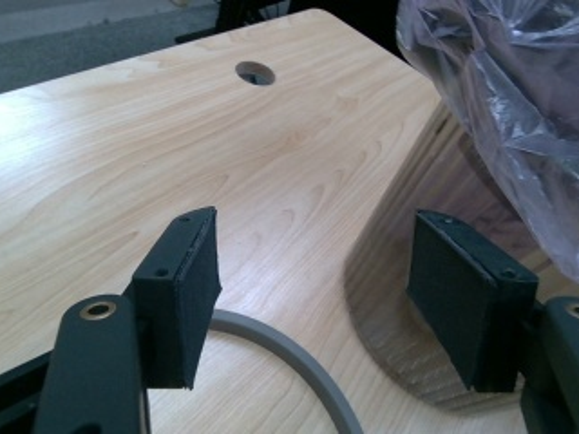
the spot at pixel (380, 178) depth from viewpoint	41.3 centimetres
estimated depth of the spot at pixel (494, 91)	16.2 centimetres
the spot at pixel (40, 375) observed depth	6.1 centimetres
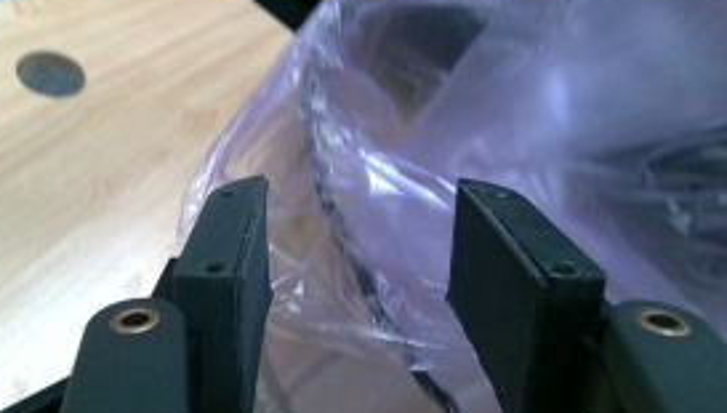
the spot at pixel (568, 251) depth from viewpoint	8.2 centimetres
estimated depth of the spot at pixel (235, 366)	7.5 centimetres
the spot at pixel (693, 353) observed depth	6.7 centimetres
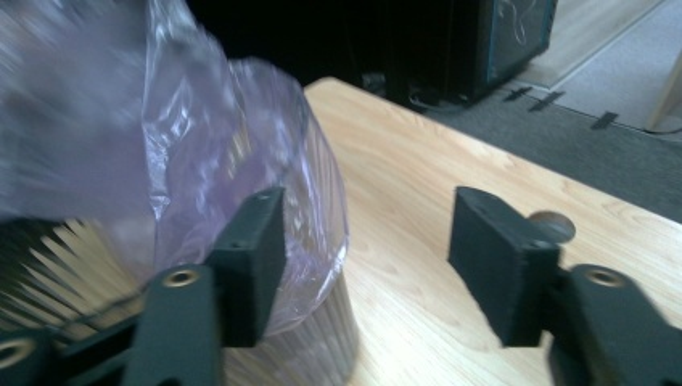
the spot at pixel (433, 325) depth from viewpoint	34.2 centimetres
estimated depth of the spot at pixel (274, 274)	8.7 centimetres
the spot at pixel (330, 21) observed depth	148.3 centimetres
